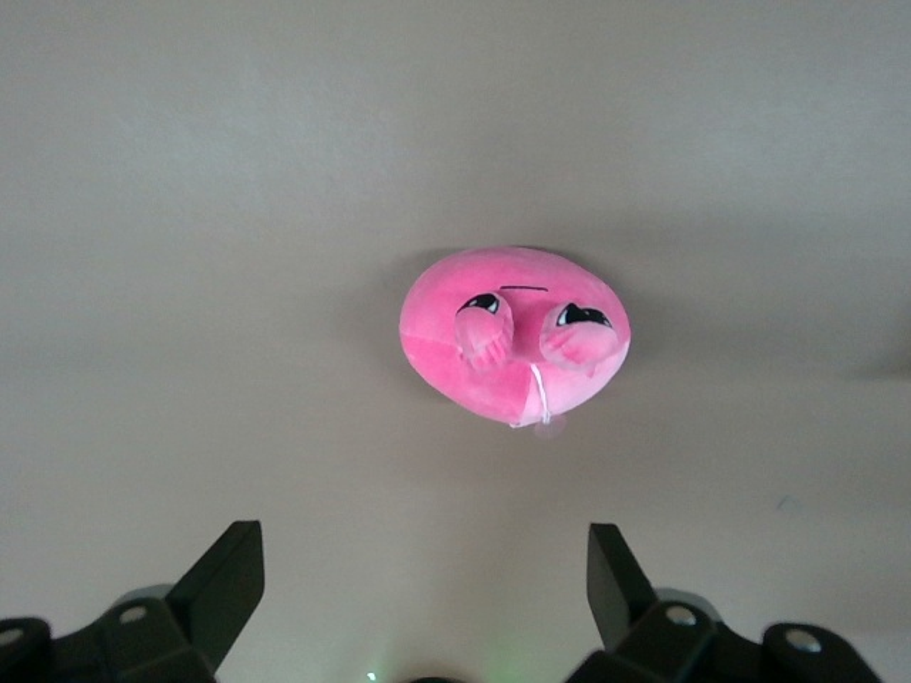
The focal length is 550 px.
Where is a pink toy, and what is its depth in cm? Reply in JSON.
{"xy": [510, 330], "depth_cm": 37.0}
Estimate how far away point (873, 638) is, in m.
0.648
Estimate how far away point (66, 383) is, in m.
0.568
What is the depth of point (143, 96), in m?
0.488
